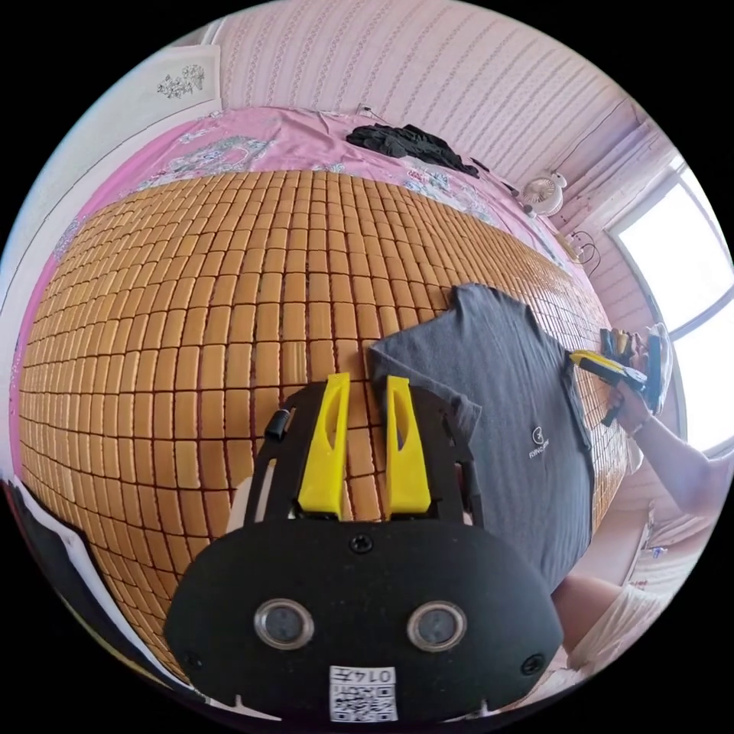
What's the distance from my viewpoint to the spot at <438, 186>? About 0.485 m.
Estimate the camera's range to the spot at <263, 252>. About 0.225 m.
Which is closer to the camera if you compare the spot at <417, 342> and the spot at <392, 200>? The spot at <417, 342>.
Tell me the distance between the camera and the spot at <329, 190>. About 0.306 m.
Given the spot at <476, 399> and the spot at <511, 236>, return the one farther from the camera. The spot at <511, 236>.
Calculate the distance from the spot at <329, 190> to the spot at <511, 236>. About 0.598 m.
